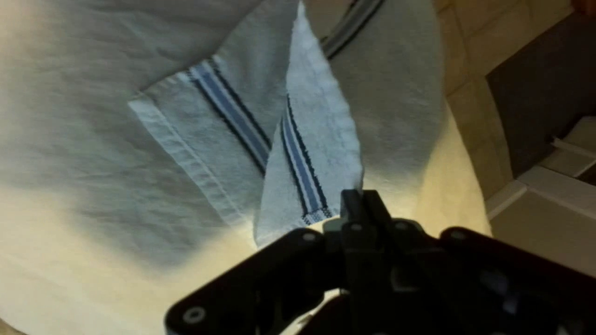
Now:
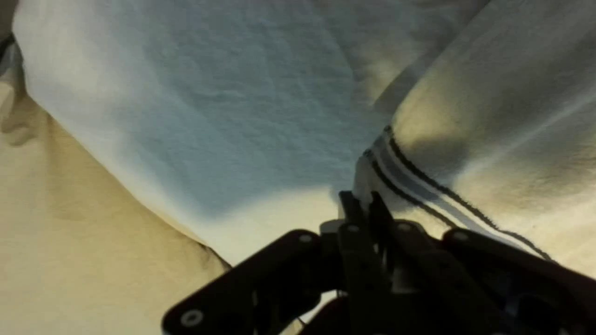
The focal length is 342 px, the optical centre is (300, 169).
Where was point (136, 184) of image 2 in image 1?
out of view
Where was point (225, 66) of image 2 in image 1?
out of view
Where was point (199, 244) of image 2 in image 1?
out of view
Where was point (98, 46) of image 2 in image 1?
out of view
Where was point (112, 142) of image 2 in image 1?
out of view
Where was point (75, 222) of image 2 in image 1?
out of view
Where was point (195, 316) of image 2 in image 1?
on the gripper
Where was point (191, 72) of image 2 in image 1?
out of view
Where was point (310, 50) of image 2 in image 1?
out of view
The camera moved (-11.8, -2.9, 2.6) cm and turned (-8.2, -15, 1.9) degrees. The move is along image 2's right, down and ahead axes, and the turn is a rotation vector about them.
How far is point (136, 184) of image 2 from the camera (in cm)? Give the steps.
Match in image 1: out of view, so can't triangulate
Depth ≈ 25.7 cm
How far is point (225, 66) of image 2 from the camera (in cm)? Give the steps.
Match in image 1: out of view, so can't triangulate
Depth ≈ 17.6 cm
